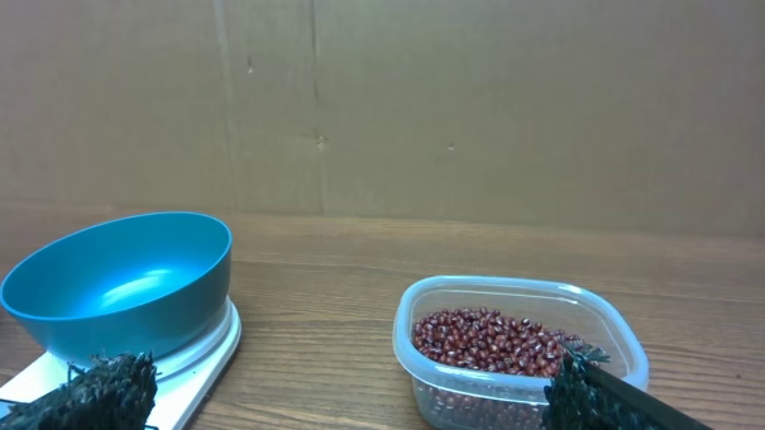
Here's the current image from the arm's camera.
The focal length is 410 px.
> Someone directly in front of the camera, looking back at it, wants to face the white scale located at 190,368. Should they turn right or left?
Right.
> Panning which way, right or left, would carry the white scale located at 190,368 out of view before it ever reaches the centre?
Right.
